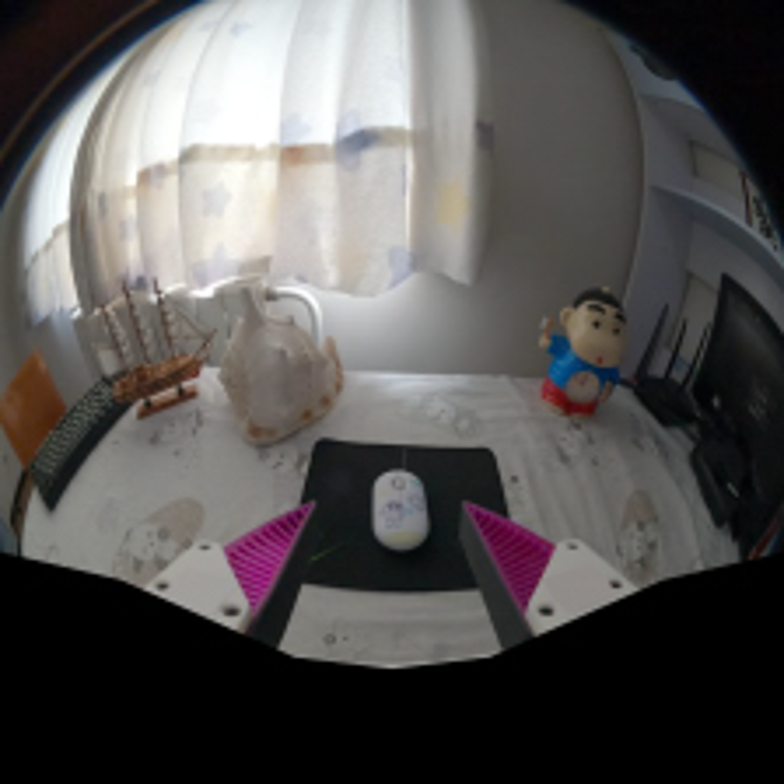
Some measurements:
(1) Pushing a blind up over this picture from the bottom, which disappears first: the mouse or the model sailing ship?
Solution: the mouse
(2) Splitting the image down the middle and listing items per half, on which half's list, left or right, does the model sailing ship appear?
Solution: left
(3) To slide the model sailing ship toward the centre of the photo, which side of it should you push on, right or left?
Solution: left
